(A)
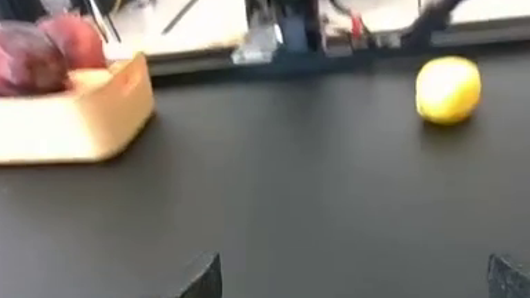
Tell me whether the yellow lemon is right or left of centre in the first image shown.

right

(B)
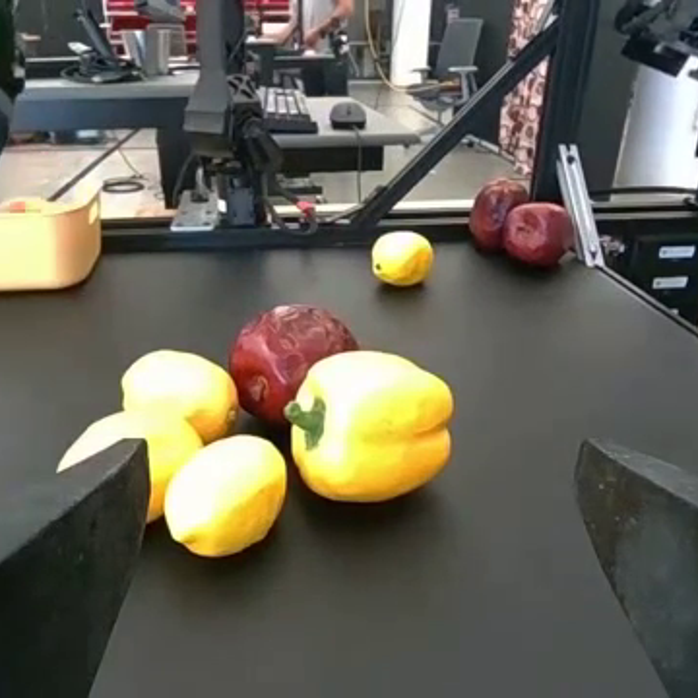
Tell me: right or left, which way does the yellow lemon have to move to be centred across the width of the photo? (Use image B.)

right

